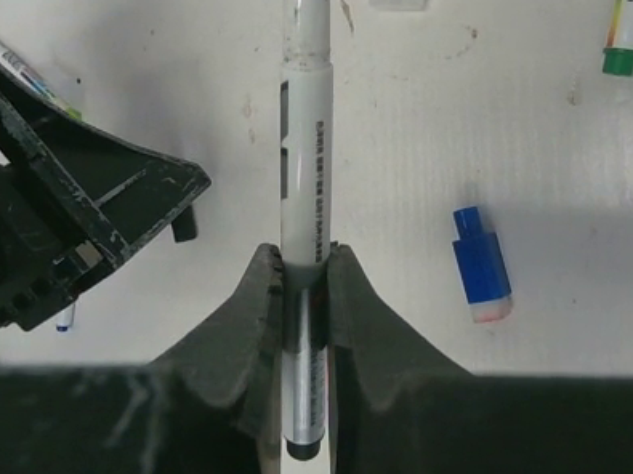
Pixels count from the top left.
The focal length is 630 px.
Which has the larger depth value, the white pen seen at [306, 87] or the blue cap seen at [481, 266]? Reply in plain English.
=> My answer is the blue cap.
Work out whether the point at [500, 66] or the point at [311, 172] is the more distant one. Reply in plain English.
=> The more distant is the point at [500, 66].
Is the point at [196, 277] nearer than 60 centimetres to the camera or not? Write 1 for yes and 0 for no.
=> 1
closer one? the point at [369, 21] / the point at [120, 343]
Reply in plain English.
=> The point at [369, 21], it seems.
